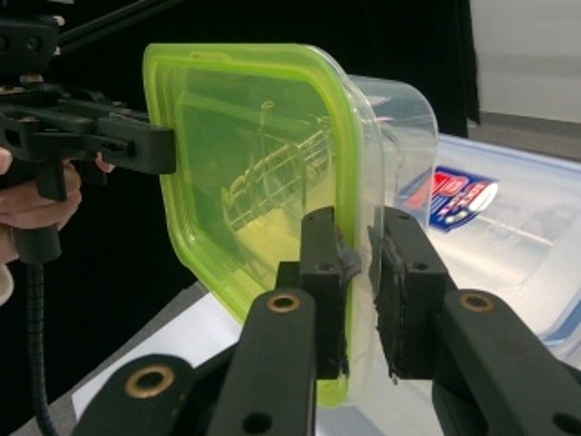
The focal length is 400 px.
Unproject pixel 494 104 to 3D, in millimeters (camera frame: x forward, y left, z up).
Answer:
(1733, -936, 521)

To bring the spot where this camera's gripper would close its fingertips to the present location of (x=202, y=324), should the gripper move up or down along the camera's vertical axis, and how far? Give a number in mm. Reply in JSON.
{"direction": "down", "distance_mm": 155}

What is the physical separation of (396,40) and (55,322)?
1372mm

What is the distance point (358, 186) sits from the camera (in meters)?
0.087

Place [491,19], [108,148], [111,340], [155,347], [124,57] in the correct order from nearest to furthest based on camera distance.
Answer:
[108,148] → [155,347] → [124,57] → [111,340] → [491,19]

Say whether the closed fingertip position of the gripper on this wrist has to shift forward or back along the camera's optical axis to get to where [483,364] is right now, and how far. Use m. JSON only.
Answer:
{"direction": "back", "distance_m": 0.060}

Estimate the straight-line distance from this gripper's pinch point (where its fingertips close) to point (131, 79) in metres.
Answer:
1.059

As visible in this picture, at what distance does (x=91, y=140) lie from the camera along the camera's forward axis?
0.207 m

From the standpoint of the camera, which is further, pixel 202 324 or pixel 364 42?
pixel 364 42

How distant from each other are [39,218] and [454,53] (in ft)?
4.250

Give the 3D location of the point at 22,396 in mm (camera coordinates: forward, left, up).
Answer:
(1196, 768, -516)

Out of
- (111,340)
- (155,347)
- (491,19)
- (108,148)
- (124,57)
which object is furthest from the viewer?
(491,19)

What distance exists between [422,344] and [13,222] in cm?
26.4

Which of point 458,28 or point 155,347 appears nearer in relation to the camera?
point 155,347

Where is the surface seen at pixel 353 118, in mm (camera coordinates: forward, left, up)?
(86, -14, 22)

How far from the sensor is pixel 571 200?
0.647 ft

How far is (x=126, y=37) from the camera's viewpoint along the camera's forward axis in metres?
0.971

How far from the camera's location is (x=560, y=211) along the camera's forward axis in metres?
0.195

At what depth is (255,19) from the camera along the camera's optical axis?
1.125m

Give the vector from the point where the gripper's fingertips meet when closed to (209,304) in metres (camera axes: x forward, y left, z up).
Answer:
(0.530, 0.145, -0.131)

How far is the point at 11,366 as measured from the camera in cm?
114.4

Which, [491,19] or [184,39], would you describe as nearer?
[184,39]

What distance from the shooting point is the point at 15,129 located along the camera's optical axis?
0.632ft

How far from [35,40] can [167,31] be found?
86.2cm

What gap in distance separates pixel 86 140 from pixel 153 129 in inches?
1.39

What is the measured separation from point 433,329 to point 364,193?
32mm

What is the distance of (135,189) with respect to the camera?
3.594 ft
